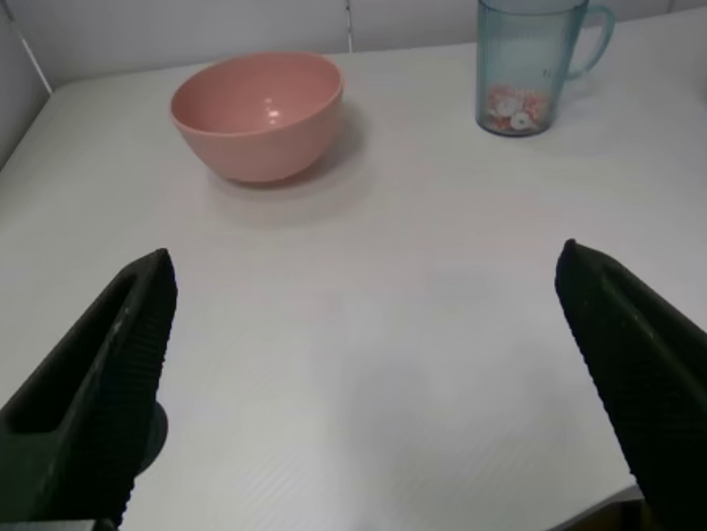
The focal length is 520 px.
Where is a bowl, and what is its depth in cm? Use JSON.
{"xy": [259, 115], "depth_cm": 50.1}
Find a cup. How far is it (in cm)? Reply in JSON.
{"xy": [526, 64], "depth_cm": 41.1}
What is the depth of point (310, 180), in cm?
45.5
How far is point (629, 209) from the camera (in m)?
0.381
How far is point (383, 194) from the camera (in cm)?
42.8
